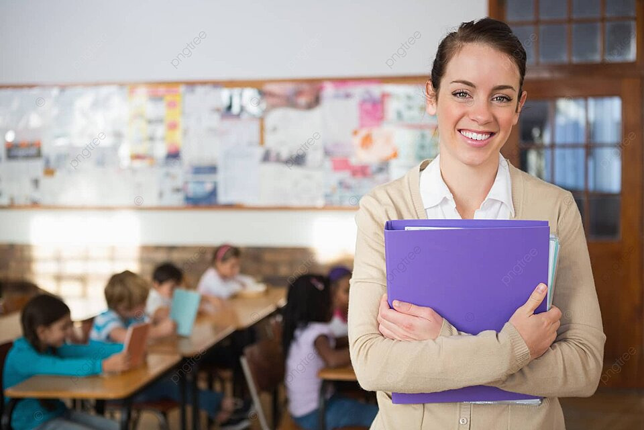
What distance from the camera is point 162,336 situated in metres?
3.60

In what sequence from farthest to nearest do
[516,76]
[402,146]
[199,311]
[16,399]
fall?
[402,146]
[199,311]
[16,399]
[516,76]

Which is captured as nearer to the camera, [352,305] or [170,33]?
[352,305]

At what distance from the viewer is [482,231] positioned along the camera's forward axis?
1.07 m

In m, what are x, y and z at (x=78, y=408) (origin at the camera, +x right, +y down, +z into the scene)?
(-1.33, 1.06, 3.93)

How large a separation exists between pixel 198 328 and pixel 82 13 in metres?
3.01

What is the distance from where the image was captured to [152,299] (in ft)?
14.3

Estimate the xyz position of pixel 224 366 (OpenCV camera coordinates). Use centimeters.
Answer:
(-58, 91, 431)

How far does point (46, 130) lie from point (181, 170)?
3.78ft

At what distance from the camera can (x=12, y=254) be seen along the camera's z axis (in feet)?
18.7

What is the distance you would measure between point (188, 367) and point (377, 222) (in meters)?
2.43

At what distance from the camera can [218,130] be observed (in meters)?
5.45

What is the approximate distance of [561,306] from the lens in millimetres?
1217

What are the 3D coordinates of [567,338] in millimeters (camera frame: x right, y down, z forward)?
(406, 204, 1192)

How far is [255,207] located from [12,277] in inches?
80.8

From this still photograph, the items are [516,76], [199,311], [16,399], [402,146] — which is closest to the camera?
[516,76]

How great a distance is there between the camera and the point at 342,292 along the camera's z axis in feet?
13.3

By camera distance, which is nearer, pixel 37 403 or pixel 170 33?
pixel 37 403

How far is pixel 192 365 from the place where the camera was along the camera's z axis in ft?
11.3

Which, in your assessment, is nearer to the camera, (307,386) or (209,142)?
(307,386)

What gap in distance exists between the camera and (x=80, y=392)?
266 cm

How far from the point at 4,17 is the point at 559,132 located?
4.36 metres

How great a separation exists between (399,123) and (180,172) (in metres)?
1.70
